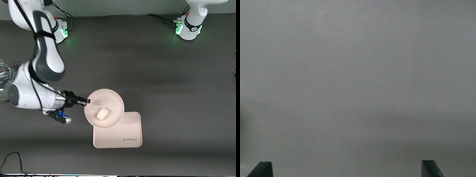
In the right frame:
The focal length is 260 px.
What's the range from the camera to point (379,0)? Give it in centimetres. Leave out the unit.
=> 55.7
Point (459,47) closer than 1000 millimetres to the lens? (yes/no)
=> Yes
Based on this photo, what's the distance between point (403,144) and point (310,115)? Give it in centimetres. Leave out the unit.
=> 23.2
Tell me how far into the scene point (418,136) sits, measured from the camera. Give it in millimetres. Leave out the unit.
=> 602
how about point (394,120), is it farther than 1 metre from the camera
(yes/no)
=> No
